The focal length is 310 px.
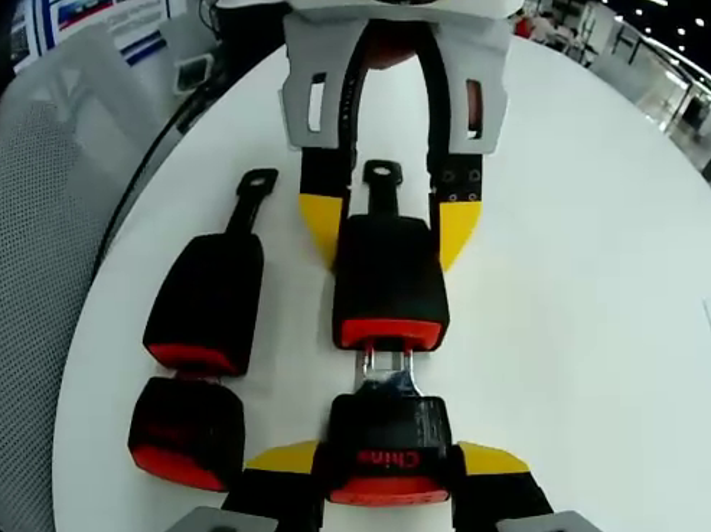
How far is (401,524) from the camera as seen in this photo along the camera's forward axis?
0.100 m

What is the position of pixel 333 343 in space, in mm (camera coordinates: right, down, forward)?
(-11, 38, 146)

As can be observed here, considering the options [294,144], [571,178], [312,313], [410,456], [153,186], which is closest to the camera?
[410,456]

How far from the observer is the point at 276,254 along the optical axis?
0.185 m

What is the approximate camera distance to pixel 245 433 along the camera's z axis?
0.408 feet

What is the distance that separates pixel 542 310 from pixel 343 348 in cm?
12.5

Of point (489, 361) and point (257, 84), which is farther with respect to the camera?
point (257, 84)

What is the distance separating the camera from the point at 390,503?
0.090m

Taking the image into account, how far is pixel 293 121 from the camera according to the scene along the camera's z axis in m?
0.127

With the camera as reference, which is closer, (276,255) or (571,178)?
(276,255)

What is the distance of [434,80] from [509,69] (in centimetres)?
58.7

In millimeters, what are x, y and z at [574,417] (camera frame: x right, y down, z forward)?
(123, 83, 125)

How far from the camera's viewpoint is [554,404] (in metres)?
0.130

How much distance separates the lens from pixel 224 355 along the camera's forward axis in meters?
0.121

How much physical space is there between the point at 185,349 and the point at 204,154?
0.211 meters

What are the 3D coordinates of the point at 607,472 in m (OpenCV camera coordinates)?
(0.147, 0.117, 0.101)

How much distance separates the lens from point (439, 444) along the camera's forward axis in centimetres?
9.9

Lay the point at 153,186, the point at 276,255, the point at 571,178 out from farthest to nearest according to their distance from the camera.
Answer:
the point at 571,178
the point at 153,186
the point at 276,255

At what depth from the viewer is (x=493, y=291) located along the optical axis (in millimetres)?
172

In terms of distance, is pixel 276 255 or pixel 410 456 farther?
pixel 276 255

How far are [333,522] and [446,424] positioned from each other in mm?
69

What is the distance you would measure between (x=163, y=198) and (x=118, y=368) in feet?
0.480

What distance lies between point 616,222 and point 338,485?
1.075ft
